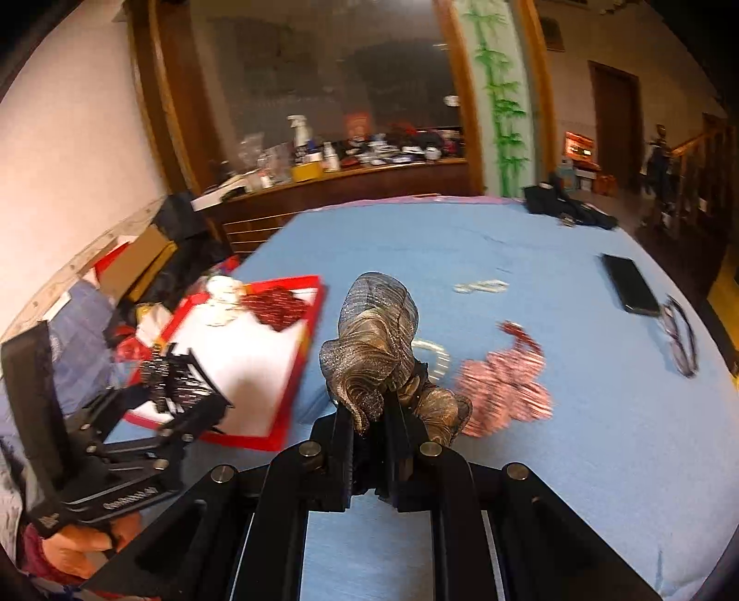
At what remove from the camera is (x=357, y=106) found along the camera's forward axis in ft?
2.722

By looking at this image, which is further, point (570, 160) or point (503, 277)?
point (570, 160)

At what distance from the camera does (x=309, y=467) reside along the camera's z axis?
0.074 meters

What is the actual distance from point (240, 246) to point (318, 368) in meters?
1.151

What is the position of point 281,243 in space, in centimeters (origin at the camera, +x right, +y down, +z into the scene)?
(-20.4, -18.6, 66.0)

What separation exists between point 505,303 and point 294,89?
1.118 meters

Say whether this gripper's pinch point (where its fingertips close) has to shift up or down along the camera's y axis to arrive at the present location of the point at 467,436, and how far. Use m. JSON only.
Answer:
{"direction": "down", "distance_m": 0.064}

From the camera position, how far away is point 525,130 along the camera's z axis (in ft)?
2.304

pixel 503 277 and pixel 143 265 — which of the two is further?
pixel 143 265

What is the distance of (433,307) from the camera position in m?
0.362

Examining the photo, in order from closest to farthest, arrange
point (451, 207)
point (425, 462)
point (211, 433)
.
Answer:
point (425, 462)
point (211, 433)
point (451, 207)

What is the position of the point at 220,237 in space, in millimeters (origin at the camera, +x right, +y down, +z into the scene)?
(-734, -416, 1268)

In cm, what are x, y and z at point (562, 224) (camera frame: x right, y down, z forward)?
(44.1, -21.1, 49.3)

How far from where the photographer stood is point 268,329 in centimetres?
37.9

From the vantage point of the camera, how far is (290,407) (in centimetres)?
27.2

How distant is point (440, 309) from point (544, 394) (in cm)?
17.8

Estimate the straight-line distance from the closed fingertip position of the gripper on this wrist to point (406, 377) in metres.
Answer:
0.021

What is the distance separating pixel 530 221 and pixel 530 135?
0.507m

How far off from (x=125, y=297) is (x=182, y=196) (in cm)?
62.1

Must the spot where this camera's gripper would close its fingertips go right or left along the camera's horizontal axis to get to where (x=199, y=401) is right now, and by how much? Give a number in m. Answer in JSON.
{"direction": "left", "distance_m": 0.105}

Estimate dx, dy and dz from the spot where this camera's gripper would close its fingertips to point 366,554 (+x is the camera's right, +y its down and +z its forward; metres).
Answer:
(0.001, 0.135, 0.026)

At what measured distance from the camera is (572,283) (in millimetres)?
338

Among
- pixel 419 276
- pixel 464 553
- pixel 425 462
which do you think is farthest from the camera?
pixel 419 276

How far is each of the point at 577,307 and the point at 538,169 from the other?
75.7cm

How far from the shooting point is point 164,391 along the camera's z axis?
0.536 feet

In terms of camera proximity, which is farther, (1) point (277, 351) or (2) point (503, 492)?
(1) point (277, 351)

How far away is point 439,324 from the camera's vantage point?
334 mm
